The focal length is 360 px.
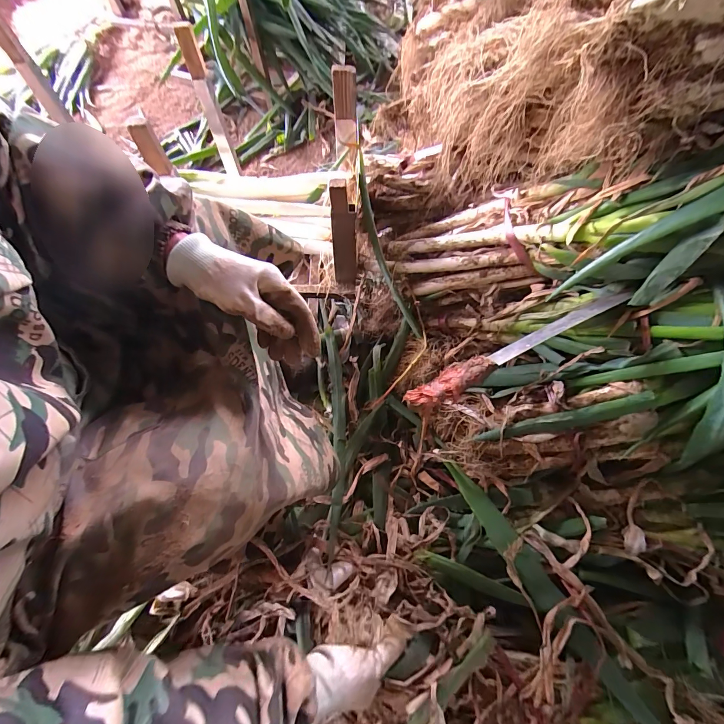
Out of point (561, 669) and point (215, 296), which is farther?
point (561, 669)

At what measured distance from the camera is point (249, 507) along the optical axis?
0.339 metres

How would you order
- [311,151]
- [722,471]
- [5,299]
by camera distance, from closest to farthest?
[5,299] → [722,471] → [311,151]

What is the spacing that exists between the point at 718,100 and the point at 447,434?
530 mm

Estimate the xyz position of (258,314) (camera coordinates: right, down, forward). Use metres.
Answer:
(-0.098, -0.045, 0.338)

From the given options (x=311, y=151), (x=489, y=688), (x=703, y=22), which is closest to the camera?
(x=703, y=22)

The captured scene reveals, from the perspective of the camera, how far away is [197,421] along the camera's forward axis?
13.51 inches

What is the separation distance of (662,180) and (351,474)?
617 millimetres

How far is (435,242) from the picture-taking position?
1.963 feet

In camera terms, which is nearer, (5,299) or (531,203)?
(5,299)

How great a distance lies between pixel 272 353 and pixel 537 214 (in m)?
0.425

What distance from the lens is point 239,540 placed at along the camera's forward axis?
1.172 ft

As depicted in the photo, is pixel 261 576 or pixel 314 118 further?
pixel 314 118

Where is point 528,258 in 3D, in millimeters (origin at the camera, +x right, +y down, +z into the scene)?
(249, -156, 540)

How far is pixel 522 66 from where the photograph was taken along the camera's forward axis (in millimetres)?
405

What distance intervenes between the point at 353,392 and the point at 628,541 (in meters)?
0.509

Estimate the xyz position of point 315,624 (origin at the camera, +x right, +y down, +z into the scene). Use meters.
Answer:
(-0.072, 0.410, 0.562)

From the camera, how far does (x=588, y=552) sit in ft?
1.841

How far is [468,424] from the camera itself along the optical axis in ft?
2.040

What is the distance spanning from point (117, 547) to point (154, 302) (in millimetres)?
249

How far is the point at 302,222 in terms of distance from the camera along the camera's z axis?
2.344ft

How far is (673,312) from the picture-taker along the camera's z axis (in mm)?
472

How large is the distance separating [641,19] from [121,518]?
614 mm
